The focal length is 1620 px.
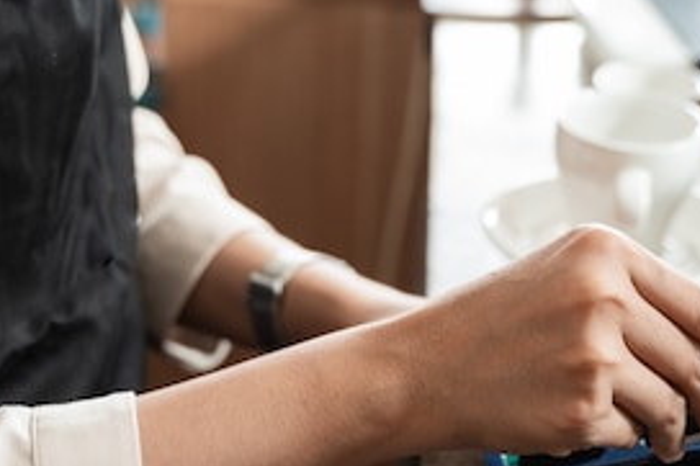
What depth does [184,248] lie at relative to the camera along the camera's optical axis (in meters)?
1.14

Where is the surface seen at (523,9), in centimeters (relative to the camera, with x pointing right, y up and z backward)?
(18, 23, -165)

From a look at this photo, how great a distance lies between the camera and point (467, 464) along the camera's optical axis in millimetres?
910

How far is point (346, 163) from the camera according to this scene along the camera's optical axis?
82.7 inches

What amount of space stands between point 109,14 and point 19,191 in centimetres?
16

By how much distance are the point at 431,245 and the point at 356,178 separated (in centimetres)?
97

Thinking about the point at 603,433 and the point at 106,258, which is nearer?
the point at 603,433

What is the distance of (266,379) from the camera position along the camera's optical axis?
0.80m

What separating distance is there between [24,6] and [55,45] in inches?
1.3

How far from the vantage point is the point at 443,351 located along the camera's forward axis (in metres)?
0.79

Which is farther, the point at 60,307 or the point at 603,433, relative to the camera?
the point at 60,307

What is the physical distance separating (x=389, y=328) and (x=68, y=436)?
0.17 m

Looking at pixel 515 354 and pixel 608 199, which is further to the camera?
pixel 608 199

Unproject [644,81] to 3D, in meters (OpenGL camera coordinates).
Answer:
(0.23, 0.12, -1.28)

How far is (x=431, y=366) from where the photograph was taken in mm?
790

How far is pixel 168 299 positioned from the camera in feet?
3.77

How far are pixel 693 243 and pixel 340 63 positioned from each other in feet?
3.28

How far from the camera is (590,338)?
0.77m

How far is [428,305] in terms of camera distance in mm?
821

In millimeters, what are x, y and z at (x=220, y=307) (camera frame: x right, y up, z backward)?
(-91, -52, -1131)

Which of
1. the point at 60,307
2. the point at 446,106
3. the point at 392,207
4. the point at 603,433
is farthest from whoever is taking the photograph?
the point at 392,207

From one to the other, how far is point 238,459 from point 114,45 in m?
0.36

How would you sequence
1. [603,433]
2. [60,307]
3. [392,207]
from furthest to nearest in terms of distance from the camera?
1. [392,207]
2. [60,307]
3. [603,433]
